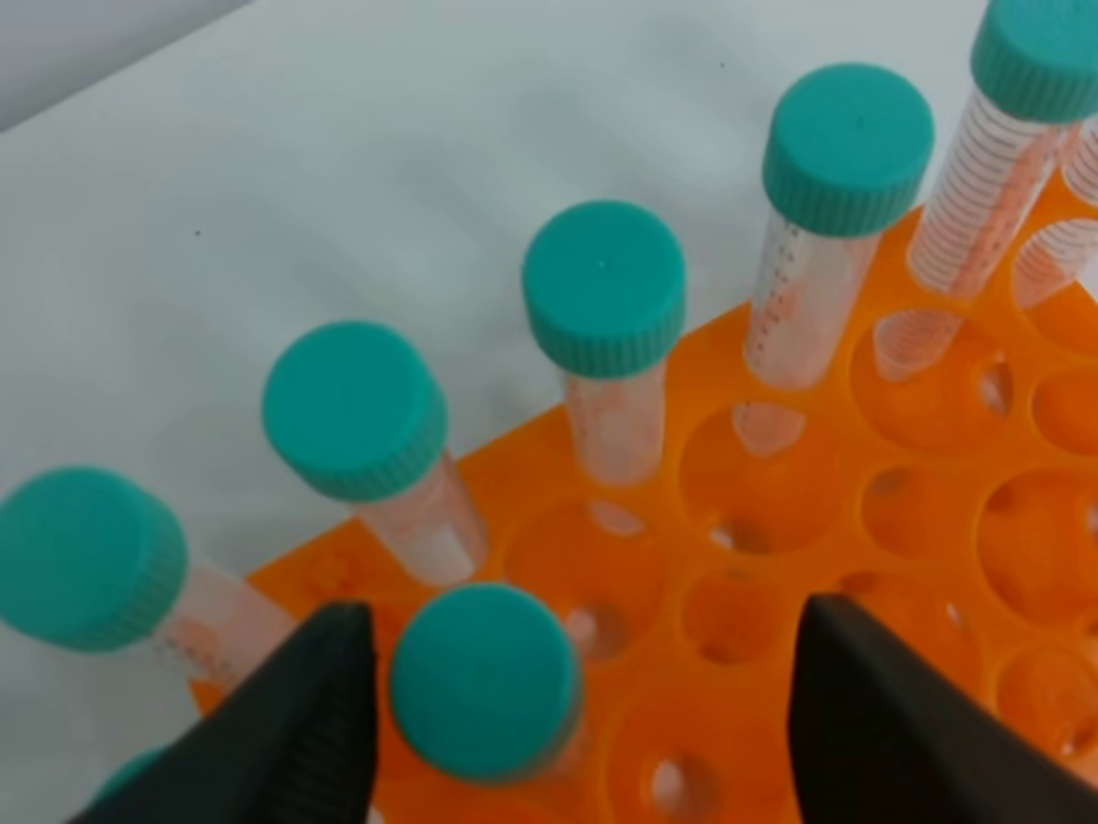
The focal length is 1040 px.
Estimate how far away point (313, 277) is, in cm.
26.7
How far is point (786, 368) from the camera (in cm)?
17.5
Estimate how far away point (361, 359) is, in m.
0.118
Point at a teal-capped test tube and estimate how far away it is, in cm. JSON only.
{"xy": [481, 678], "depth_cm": 10.5}
